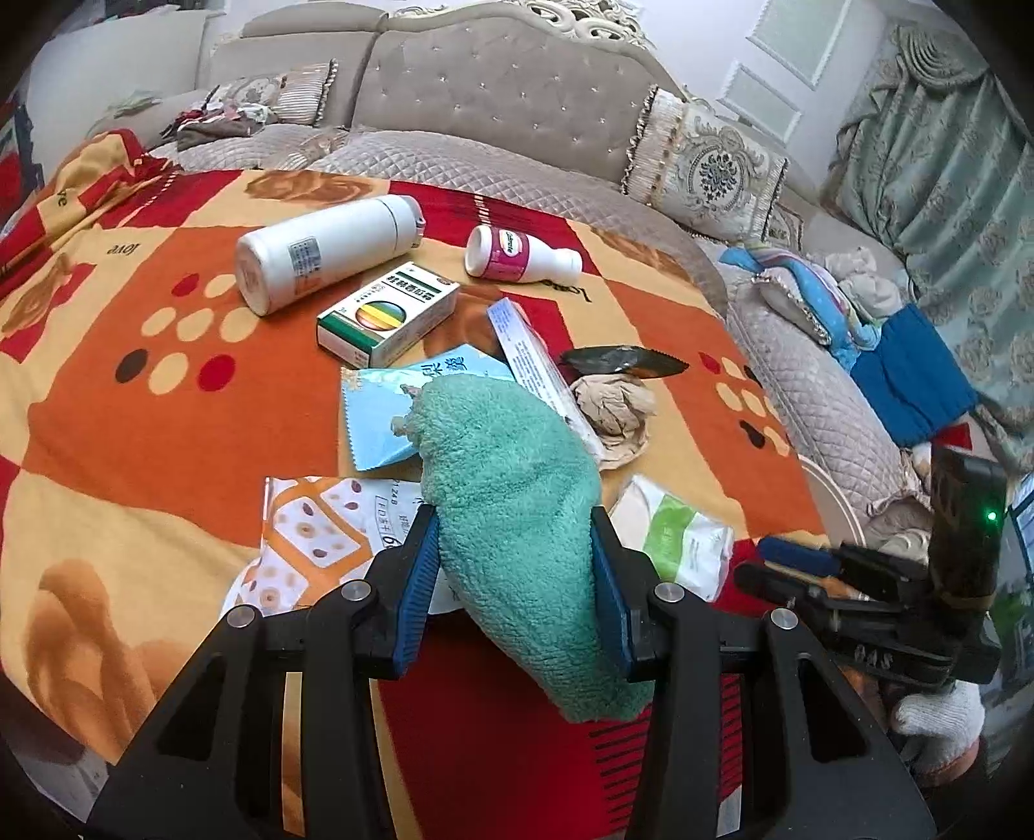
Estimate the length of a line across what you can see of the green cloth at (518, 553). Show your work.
Actual size: about 4.3 cm
Edge pixels: (445, 574), (590, 533)
Apparent size = sqrt((590 - 445)^2 + (574 - 533)^2) = 151 px
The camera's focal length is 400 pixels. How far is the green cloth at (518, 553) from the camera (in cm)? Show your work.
Distance from the camera = focal length * actual size / apparent size = 400 * 4.3 / 151 = 11.4 cm
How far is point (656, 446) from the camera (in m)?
0.28
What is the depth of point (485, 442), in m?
0.11
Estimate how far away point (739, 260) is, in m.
1.22
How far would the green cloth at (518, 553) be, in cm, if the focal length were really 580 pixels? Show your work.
Distance from the camera = focal length * actual size / apparent size = 580 * 4.3 / 151 = 16.5 cm
